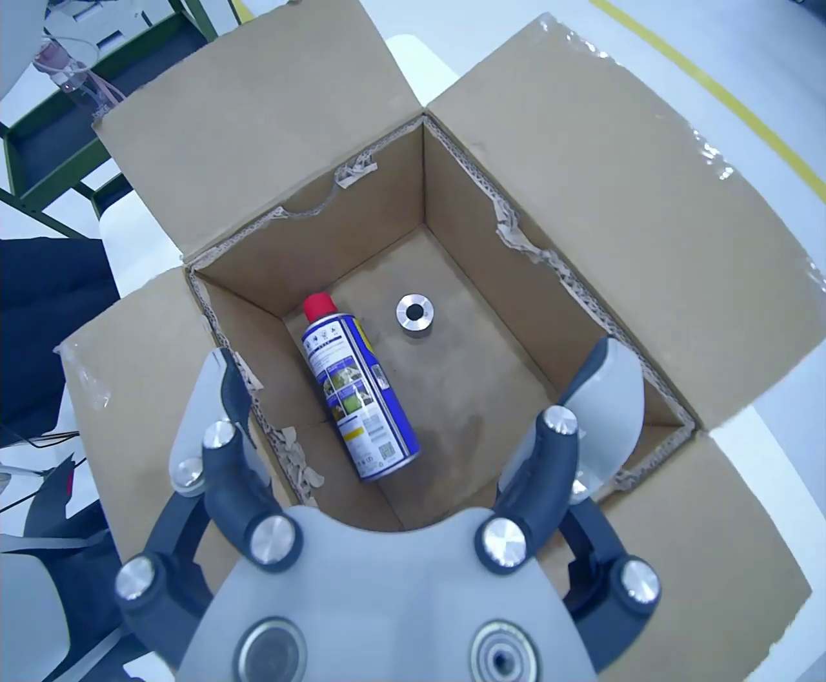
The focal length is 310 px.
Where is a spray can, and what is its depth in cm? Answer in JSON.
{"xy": [371, 420], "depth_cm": 28.0}
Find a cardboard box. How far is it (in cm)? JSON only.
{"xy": [555, 209], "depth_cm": 20.8}
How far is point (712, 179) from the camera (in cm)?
18.2
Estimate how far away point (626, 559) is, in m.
0.066
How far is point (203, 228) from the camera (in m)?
0.234
